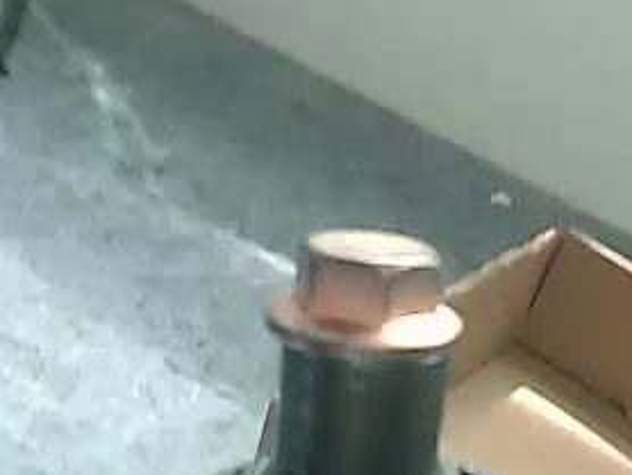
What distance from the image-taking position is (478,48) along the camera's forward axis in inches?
19.22

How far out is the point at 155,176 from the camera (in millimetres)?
413

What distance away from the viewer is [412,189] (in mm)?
460

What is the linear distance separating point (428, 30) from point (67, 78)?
0.169 m

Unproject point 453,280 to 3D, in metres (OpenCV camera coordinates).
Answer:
(0.054, 0.017, 0.403)

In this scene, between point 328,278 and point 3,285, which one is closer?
point 328,278

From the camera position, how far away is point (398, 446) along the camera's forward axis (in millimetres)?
103

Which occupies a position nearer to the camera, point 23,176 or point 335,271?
point 335,271

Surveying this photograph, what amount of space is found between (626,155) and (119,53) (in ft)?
0.794

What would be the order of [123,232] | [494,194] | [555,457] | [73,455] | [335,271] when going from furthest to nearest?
[494,194]
[123,232]
[555,457]
[73,455]
[335,271]

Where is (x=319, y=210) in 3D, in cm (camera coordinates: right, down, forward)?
(0.1, -1.1, 42.3)

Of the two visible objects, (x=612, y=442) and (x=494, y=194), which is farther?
(x=494, y=194)

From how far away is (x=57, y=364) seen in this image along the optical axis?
309 mm

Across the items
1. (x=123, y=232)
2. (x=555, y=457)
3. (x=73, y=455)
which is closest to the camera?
(x=73, y=455)

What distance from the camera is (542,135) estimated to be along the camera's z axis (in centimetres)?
48.6

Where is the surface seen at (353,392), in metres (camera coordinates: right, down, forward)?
(0.004, 0.015, 0.100)

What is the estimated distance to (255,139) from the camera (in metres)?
0.462

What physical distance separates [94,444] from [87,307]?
0.200ft

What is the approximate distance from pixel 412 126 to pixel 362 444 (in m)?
0.424

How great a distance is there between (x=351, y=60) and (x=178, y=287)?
21.6 cm

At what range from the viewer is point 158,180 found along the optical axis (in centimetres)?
41.0

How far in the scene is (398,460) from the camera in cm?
10.4

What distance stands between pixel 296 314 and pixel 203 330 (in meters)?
0.237
